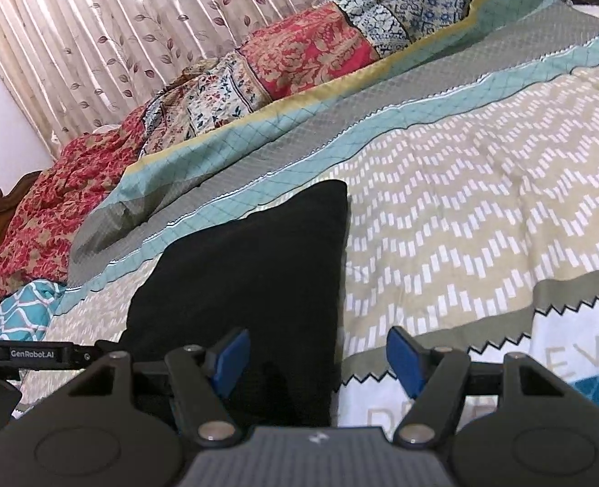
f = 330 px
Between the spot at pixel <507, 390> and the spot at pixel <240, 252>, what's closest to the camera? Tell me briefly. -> the spot at pixel <507, 390>
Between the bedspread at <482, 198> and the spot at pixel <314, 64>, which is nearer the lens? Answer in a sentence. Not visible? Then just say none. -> That would be the bedspread at <482, 198>.
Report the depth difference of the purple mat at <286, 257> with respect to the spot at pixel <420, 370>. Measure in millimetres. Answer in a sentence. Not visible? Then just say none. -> none
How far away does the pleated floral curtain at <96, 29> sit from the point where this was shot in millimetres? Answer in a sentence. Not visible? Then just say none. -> It's 1019 mm away.
